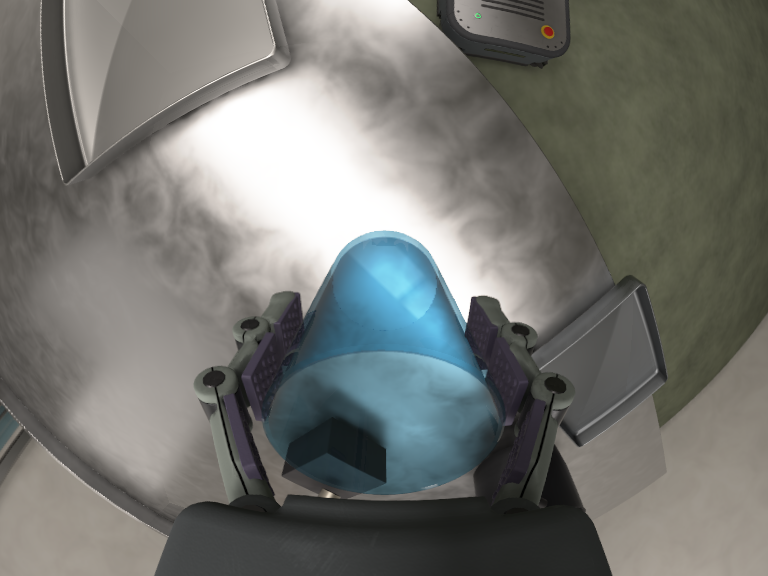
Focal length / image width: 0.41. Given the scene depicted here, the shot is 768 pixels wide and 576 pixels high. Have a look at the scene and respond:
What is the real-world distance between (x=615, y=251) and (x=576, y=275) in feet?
4.15

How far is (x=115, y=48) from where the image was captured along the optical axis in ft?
0.67

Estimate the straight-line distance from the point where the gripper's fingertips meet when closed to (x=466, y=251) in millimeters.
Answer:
224

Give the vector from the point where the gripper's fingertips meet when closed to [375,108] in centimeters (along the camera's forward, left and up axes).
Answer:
(13.2, 0.9, 18.9)

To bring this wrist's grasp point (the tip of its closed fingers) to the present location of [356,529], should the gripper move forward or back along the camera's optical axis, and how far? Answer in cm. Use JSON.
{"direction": "back", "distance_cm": 9.9}

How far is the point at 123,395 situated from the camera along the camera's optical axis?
0.46 meters

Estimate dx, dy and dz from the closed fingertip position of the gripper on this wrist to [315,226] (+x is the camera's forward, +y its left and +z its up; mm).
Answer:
(185, 72, 82)

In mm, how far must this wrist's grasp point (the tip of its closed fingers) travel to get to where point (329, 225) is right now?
210

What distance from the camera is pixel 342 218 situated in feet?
1.05

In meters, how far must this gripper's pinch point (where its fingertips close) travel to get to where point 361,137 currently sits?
0.22

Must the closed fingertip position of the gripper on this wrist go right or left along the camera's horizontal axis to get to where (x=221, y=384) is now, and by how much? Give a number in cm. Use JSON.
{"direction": "left", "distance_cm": 5.0}

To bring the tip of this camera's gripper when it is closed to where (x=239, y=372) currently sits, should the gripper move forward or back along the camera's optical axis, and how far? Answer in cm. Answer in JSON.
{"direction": "back", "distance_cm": 4.2}

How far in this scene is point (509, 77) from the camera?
939 mm

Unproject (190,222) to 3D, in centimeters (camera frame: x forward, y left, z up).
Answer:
(31.7, 22.5, 7.6)

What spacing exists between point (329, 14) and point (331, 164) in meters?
0.16

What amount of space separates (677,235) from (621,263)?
0.46 meters

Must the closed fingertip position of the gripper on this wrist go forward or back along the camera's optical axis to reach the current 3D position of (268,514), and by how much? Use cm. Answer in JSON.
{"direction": "back", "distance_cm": 9.7}

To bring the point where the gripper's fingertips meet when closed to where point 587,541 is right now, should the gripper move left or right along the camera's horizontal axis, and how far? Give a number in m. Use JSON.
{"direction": "right", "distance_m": 0.033}

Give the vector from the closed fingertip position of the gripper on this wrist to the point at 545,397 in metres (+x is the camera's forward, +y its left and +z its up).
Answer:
(-0.056, -0.048, -0.016)

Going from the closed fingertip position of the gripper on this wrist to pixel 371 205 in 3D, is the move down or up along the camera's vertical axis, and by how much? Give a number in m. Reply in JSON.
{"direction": "up", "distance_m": 0.101}
